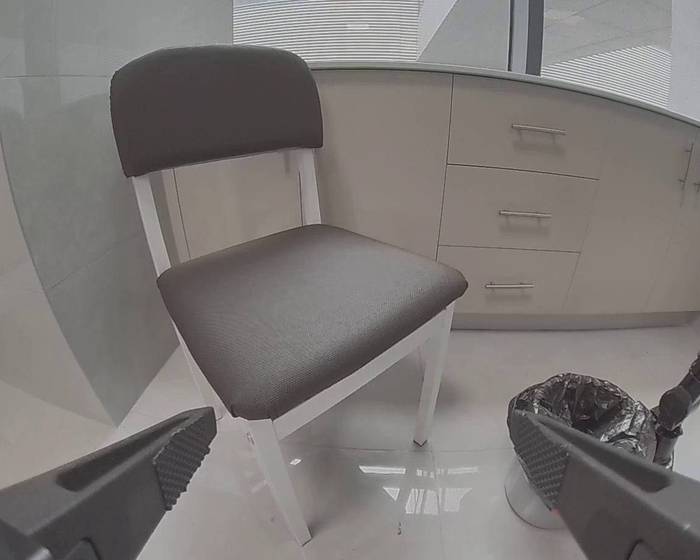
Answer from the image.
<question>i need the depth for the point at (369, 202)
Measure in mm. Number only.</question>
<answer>816</answer>
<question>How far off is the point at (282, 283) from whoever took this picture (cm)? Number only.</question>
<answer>43.6</answer>
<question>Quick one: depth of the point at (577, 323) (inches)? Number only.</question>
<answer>39.7</answer>
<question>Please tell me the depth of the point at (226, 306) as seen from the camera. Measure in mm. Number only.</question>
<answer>382</answer>
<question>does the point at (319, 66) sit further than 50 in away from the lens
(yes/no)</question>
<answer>No</answer>
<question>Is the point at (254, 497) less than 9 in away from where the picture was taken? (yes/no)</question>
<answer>No</answer>
